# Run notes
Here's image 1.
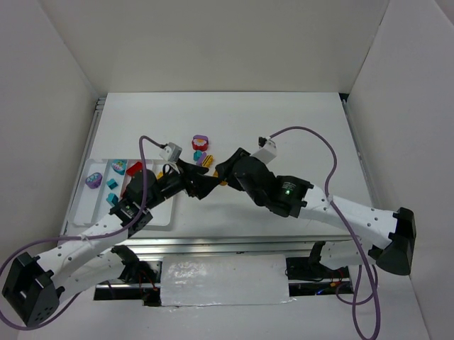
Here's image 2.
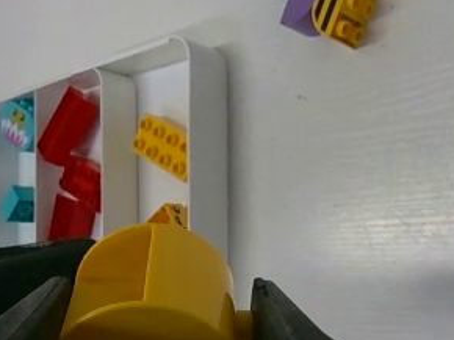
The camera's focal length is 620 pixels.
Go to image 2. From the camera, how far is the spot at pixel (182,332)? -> around 4.4 inches
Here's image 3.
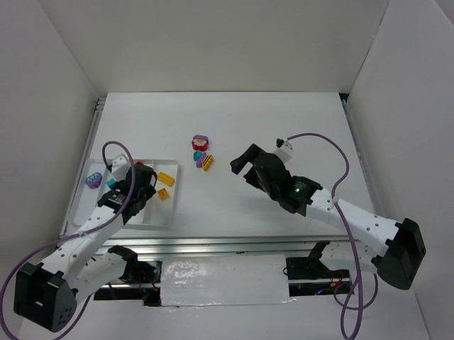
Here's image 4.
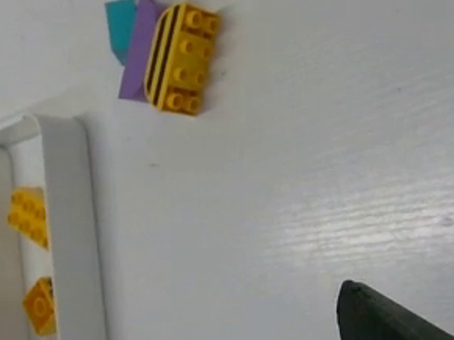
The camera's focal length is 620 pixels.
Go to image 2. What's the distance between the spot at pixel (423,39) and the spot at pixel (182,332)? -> around 11.8 inches
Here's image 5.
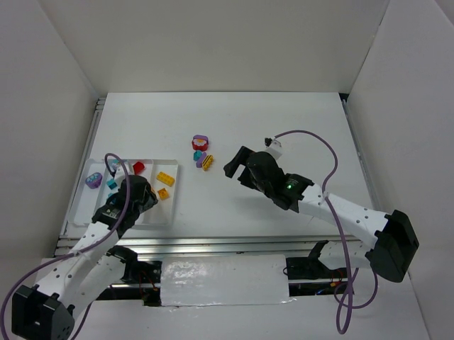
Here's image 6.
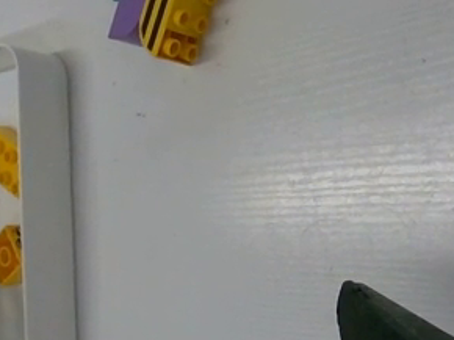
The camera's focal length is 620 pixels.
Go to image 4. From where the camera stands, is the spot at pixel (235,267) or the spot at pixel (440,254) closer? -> the spot at pixel (440,254)
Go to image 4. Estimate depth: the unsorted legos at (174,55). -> around 14.2 inches
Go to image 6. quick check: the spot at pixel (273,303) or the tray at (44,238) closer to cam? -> the spot at pixel (273,303)
